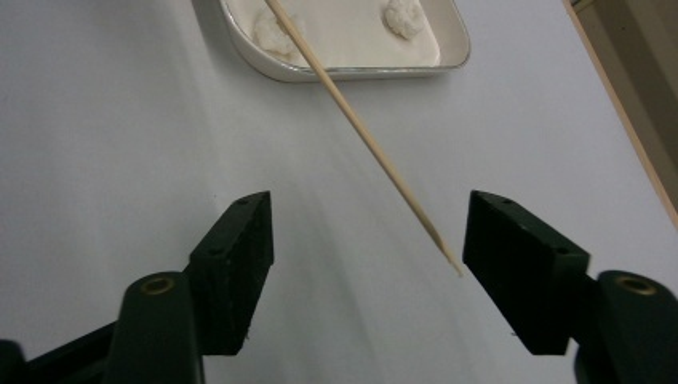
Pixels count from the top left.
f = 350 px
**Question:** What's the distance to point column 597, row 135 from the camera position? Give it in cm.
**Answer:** approx. 30.9 cm

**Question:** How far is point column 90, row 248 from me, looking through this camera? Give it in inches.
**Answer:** approx. 4.1 in

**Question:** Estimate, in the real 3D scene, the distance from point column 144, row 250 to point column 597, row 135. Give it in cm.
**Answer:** approx. 36.1 cm

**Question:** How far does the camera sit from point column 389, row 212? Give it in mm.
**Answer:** approx. 164 mm

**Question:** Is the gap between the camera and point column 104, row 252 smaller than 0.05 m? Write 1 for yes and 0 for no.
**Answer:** 0

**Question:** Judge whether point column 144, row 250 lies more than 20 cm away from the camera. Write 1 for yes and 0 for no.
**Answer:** 0

